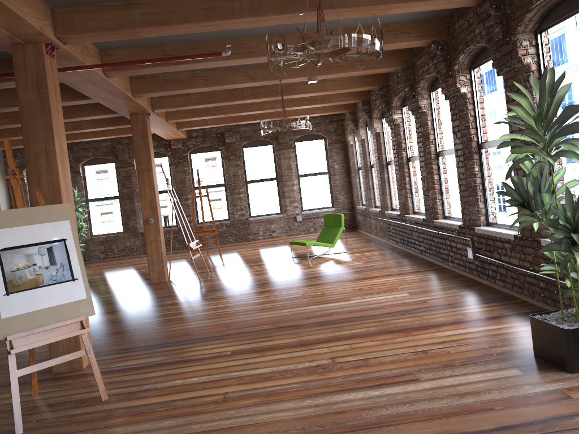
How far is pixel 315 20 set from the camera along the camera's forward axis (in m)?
3.09

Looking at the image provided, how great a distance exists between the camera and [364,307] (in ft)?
18.8

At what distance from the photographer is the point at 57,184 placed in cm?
467

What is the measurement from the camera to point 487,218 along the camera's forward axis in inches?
249

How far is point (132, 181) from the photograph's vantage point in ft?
45.2

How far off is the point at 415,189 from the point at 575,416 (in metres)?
6.38

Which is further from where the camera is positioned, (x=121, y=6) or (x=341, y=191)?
(x=341, y=191)

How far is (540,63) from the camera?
4810 mm

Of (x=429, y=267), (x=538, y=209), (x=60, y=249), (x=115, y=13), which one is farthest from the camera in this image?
(x=429, y=267)

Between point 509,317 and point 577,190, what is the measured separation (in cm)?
133

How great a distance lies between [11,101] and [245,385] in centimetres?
595

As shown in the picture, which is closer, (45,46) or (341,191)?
(45,46)

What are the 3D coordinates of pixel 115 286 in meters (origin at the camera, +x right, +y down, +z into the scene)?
(-3.22, 1.72, 9.25)

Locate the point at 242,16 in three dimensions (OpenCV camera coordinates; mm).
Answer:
(-444, -1687, 4765)

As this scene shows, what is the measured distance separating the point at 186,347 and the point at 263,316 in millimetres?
1122

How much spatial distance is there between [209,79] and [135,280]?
14.5ft

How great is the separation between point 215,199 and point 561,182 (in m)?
10.5

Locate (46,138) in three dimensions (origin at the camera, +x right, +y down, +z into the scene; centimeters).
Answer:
(-226, -52, 465)

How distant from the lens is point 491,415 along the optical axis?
2.98 m

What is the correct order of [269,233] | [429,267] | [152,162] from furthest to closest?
[269,233] > [152,162] > [429,267]

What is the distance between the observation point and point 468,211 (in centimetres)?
649

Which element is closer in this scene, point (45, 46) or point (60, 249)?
point (60, 249)

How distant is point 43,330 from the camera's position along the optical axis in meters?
3.76
